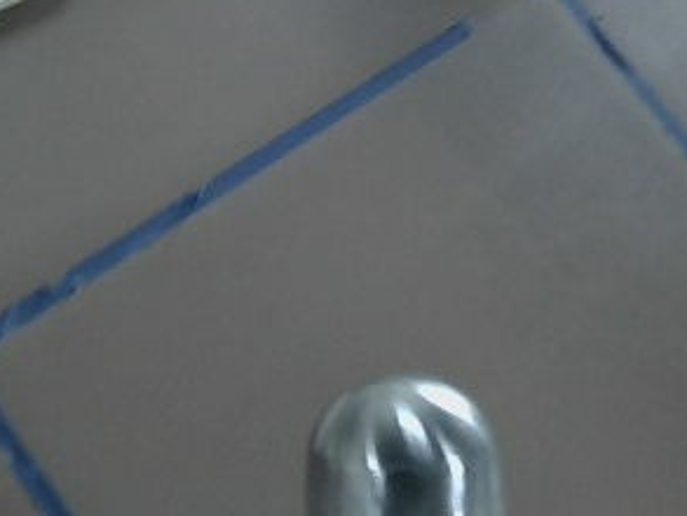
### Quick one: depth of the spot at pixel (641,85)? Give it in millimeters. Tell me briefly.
Looking through the camera, the spot at pixel (641,85) is about 635 millimeters away.

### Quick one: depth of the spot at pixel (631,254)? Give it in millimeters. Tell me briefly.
Looking through the camera, the spot at pixel (631,254) is about 587 millimeters away.

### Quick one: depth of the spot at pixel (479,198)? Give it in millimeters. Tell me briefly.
Looking through the camera, the spot at pixel (479,198) is about 564 millimeters away.

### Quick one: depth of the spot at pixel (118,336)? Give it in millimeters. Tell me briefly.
Looking through the camera, the spot at pixel (118,336) is about 468 millimeters away.

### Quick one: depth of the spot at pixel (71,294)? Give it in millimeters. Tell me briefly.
Looking through the camera, the spot at pixel (71,294) is about 468 millimeters away.

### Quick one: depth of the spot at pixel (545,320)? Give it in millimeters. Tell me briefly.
Looking through the camera, the spot at pixel (545,320) is about 551 millimeters away.

